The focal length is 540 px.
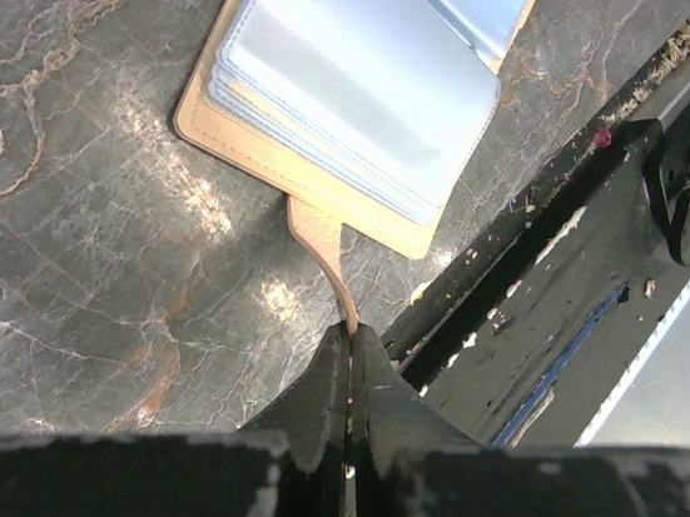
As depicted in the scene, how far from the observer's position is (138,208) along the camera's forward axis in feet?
0.495

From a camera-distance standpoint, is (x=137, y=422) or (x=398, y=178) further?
(x=398, y=178)

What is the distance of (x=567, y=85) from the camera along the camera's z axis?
245 millimetres

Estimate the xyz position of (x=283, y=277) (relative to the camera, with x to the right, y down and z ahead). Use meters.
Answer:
(-0.020, 0.006, 0.179)

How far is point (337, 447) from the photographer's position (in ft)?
0.245

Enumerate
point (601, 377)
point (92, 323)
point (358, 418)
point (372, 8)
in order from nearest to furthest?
point (358, 418) < point (92, 323) < point (372, 8) < point (601, 377)

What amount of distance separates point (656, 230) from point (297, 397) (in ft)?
0.938

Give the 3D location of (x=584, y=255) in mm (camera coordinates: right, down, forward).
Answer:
(122, -1, 272)

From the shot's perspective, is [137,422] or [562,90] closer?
[137,422]

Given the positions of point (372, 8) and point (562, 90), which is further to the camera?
point (562, 90)

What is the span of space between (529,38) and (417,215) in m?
0.094

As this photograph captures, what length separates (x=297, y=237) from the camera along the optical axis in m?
0.175

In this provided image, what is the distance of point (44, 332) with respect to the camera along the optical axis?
0.468 feet

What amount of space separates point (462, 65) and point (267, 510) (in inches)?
7.51

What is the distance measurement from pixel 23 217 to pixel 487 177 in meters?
0.167

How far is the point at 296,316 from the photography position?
0.185 meters

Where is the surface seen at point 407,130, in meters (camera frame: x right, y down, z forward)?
(0.022, -0.044, 0.188)

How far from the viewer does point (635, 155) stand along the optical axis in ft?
0.932

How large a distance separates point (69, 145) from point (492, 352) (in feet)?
0.615

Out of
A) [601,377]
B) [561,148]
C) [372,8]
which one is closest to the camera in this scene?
[372,8]

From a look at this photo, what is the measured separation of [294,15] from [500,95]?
0.333 feet

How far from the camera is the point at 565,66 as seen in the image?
0.242 m

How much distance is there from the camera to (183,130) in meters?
0.152
